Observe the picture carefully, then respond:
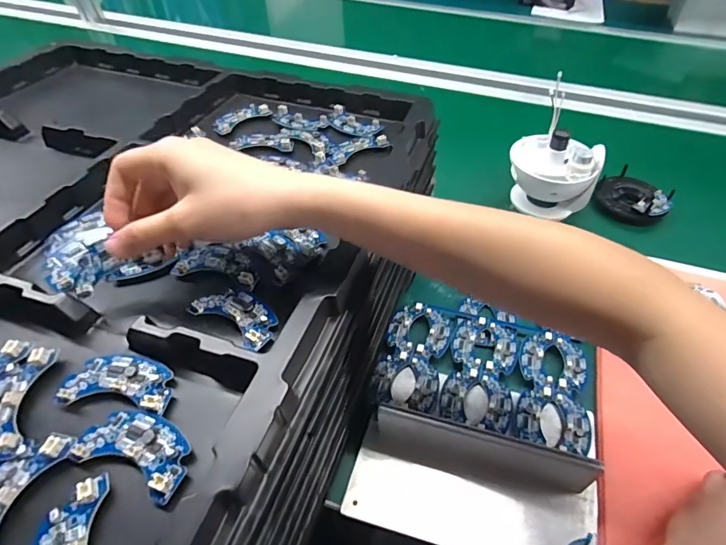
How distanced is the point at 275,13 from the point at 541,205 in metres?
1.366

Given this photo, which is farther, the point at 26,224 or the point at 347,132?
the point at 347,132

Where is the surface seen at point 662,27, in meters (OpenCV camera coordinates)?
(0.982, -0.801, 1.245)

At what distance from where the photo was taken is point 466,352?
0.421m

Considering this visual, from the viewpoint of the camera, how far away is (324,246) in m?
0.335

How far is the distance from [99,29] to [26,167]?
967 mm

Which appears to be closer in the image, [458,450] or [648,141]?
[458,450]

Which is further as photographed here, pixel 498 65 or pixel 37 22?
pixel 498 65

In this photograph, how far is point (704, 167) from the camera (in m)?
0.902

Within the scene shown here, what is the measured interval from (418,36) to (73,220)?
57.58 inches

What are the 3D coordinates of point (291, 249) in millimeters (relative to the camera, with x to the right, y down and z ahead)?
(-53, -18, 333)

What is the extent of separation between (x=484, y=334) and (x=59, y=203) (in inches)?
15.70

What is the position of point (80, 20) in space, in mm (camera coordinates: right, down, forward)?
(-729, -662, 1166)

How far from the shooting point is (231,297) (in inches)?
12.04

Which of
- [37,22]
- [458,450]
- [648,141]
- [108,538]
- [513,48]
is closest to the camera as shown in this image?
[108,538]

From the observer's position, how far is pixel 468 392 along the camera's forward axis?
0.396 meters

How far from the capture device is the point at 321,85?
0.483m

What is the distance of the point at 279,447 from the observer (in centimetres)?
24.0

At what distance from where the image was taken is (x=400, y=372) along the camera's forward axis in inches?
16.24

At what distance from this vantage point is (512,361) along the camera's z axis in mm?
411

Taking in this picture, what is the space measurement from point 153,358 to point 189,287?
0.216ft

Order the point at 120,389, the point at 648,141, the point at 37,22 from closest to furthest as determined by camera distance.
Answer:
1. the point at 120,389
2. the point at 648,141
3. the point at 37,22

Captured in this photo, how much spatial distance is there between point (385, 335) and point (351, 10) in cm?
146.7
